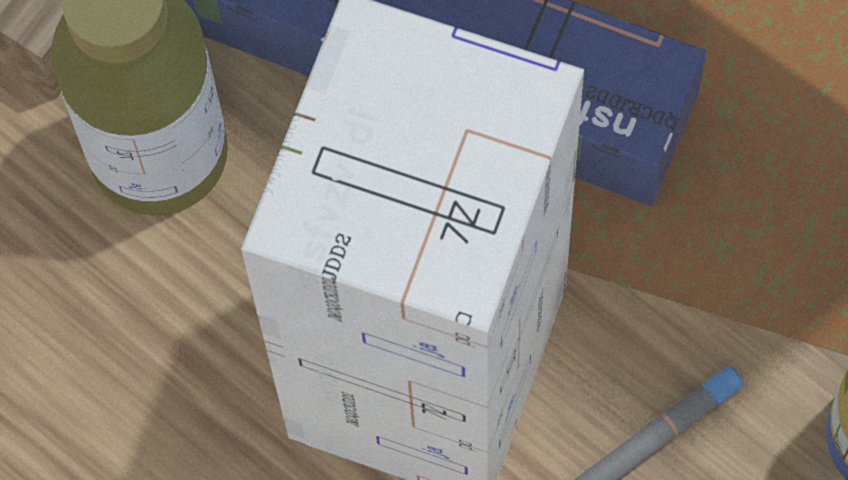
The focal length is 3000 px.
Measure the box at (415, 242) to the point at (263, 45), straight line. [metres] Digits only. 0.234
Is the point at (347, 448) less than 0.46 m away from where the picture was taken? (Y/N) N
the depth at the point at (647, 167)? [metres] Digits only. 0.966
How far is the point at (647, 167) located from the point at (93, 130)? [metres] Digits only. 0.178
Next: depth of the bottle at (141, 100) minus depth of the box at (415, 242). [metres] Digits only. 0.125
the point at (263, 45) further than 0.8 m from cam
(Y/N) Y
